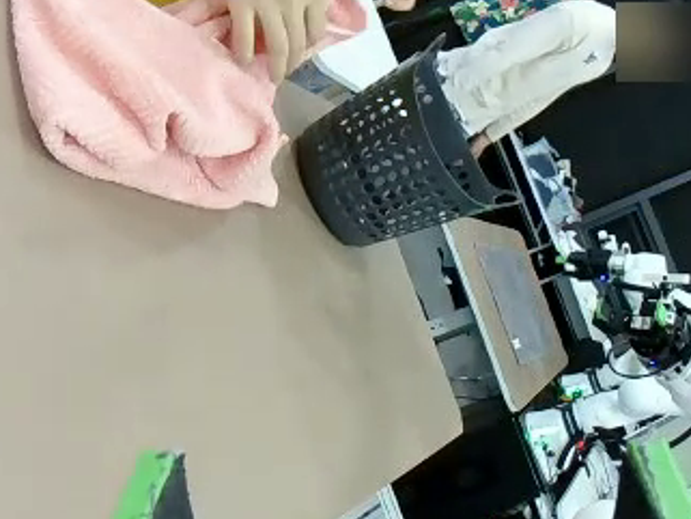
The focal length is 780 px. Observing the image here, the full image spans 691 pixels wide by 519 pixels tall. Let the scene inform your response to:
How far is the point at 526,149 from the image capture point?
4439 mm

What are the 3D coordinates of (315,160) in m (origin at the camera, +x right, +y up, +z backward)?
(-0.041, 0.132, -1.043)

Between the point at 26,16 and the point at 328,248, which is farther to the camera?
the point at 328,248

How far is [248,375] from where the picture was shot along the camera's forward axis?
751mm

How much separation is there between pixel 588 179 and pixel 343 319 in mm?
4277

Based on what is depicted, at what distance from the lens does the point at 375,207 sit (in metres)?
1.037

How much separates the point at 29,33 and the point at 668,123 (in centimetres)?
476.8

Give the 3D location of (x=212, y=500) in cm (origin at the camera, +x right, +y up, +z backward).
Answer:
(-11.3, -20.0, -62.5)

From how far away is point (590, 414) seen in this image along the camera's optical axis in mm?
2110

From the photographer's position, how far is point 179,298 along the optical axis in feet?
2.288

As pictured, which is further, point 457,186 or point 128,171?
point 457,186

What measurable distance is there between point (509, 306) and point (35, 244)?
2017mm

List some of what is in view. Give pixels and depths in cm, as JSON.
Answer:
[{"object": "basket", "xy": [379, 149], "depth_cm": 99.3}]

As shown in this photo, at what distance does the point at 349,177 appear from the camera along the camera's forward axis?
3.351 ft

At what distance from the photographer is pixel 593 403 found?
6.948 ft

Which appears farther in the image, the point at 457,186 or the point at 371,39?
the point at 371,39

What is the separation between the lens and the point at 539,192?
14.227 feet

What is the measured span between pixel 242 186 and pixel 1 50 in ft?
1.021
